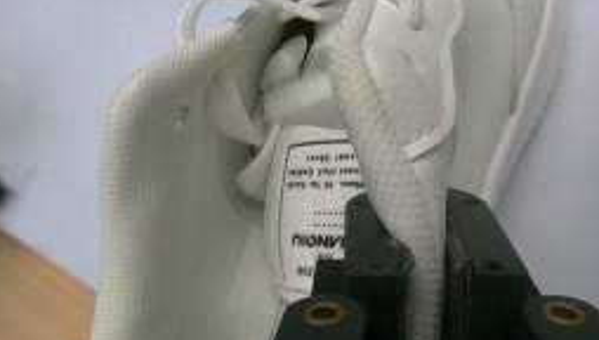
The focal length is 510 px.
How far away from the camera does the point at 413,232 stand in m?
0.086

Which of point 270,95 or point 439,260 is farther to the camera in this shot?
point 270,95

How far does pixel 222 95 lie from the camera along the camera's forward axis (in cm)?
12.5

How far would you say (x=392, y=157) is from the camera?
0.088m

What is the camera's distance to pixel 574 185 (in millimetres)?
169

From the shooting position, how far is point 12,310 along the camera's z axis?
12.28 inches

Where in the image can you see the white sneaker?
(387, 95)

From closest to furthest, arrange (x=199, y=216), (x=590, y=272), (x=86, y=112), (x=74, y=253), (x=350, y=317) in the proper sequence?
(x=350, y=317) < (x=199, y=216) < (x=590, y=272) < (x=74, y=253) < (x=86, y=112)

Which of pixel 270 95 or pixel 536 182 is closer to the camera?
pixel 270 95

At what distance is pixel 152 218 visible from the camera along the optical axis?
108 mm

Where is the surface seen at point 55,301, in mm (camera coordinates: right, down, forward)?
(-134, 73, 298)

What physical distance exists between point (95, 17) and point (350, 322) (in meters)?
0.342

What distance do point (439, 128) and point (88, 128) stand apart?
0.263 metres

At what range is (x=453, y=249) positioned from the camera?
0.082 m

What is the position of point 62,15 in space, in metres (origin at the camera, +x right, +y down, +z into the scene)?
(-0.158, -0.104, 0.376)

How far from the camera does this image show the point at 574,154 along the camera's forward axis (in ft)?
0.568

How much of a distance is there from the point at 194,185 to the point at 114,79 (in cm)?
22.5
